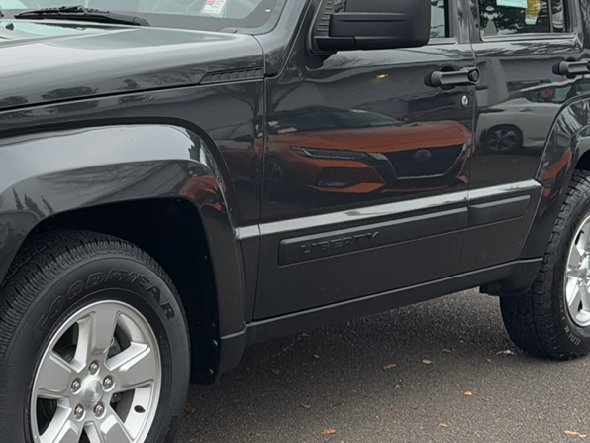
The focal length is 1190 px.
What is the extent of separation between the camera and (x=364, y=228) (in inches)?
162

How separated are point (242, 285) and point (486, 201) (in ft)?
4.55

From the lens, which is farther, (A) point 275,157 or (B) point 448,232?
(B) point 448,232

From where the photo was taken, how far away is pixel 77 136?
3.12 metres

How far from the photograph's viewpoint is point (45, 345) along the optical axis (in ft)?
10.1

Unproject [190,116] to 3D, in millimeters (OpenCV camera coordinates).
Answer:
(-301, -304, 3451)

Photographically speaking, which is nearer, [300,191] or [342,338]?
[300,191]

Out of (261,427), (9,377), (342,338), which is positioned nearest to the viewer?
(9,377)

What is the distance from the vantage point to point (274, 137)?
373cm

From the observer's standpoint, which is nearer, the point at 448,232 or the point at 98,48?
the point at 98,48

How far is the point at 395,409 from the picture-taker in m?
4.69

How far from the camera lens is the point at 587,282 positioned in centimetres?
561

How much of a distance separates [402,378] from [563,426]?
72 cm

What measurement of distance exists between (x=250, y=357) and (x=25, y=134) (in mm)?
2410

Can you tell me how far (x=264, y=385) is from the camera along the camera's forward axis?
16.0 feet

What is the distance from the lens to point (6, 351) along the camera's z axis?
2.96 meters

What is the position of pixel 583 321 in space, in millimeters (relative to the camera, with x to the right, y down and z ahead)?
(1267, 445, 5589)

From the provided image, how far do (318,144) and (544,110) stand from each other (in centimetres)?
145

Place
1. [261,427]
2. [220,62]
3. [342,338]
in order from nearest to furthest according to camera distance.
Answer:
[220,62]
[261,427]
[342,338]

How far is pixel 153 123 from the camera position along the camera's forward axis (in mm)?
3346

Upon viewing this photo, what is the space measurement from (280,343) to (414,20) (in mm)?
2158

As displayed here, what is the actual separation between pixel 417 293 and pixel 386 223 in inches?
16.9

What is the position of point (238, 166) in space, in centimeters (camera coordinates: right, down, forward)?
(-17, -16, 361)
